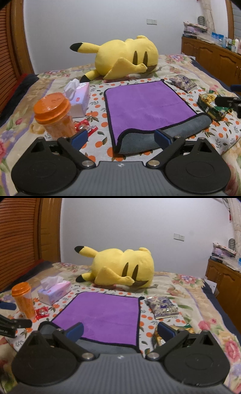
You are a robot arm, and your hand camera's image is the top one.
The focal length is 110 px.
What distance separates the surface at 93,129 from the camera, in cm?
30.1cm

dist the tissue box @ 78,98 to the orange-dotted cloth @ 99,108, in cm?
8.3cm

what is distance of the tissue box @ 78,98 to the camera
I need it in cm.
34.3cm

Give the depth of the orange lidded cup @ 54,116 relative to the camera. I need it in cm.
17.1cm

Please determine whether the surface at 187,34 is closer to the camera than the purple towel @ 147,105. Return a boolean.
false

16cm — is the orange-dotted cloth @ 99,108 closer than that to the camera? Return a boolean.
false

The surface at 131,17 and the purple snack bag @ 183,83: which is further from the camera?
the surface at 131,17

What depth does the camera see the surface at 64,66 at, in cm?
151.7cm

